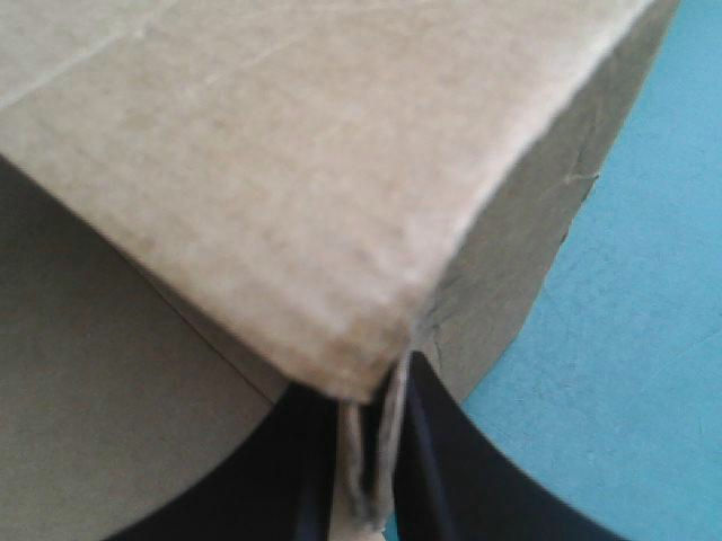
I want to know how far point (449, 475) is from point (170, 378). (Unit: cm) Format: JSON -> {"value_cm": 19.3}
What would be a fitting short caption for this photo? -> Gripper at a cardboard box
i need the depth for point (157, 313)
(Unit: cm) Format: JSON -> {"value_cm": 25.6}
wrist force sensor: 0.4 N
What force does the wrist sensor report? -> 0.4 N
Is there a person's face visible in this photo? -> No, there is no face in the photo.
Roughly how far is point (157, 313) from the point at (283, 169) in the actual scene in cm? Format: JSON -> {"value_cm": 18.1}
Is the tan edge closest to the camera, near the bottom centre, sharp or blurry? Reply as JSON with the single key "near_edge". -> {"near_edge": "blurry"}
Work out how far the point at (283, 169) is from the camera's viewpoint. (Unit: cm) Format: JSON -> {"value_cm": 9.9}
